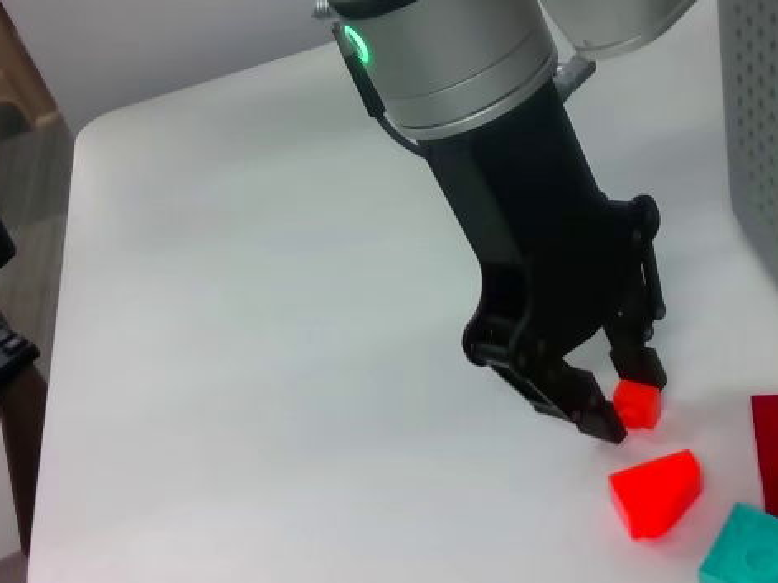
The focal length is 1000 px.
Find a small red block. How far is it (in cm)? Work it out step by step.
Location: (635, 403)
Opposite edges: (637, 383), (637, 430)
Apparent size = 430 - 383 = 47 px
Real size: about 1.8 cm
Depth = focal length * real size / apparent size = 1000 * 1.8 / 47 = 38.3 cm
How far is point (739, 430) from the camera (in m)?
0.380
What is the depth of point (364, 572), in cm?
37.3
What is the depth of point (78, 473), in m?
0.446
